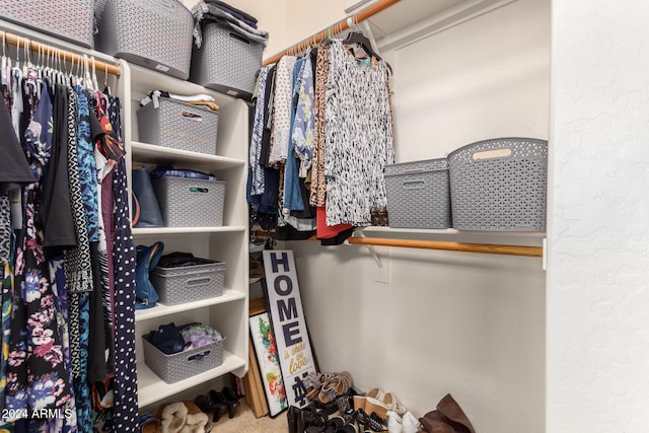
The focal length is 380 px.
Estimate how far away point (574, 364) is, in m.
0.964
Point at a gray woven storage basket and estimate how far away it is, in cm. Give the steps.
Position in the image: (499, 185)
Edge pixels: (451, 201), (547, 169)
Span in pixels = sqrt((547 - 451)^2 + (201 - 169)^2) = 101 px
True span: about 33.3 cm
Distance from the camera = focal length * true span / span in pixels = 380 * 33.3 / 101 = 125.3 cm
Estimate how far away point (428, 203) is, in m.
1.458
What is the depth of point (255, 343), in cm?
202.6
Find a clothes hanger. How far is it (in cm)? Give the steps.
Position in the image: (363, 45)
Edge pixels: (348, 33), (391, 68)
Span in pixels = sqrt((391 - 348)^2 + (68 - 33)^2) = 55 px
True span: about 24.8 cm
Distance from the camera = focal length * true span / span in pixels = 380 * 24.8 / 55 = 171.3 cm
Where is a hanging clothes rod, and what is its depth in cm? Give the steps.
Position in the image: (450, 245)
Edge pixels: (347, 239), (542, 251)
Span in pixels = sqrt((542 - 347)^2 + (251 - 239)^2) = 195 px
True span: about 72.1 cm
Distance from the camera = focal length * true span / span in pixels = 380 * 72.1 / 195 = 140.5 cm
